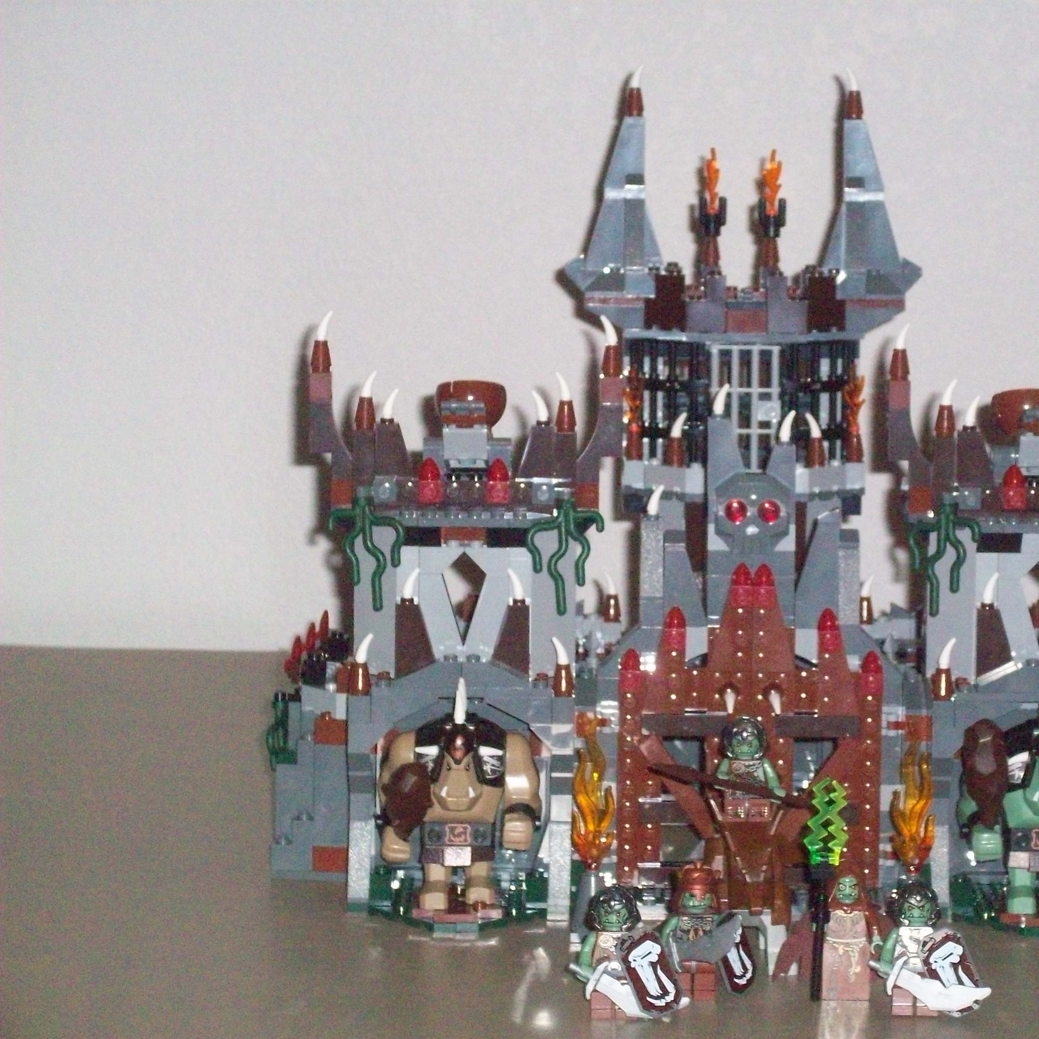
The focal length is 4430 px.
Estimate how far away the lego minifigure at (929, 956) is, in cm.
146.9
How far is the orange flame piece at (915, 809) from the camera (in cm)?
158.0
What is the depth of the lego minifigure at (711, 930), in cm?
148.3
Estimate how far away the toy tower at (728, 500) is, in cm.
166.6
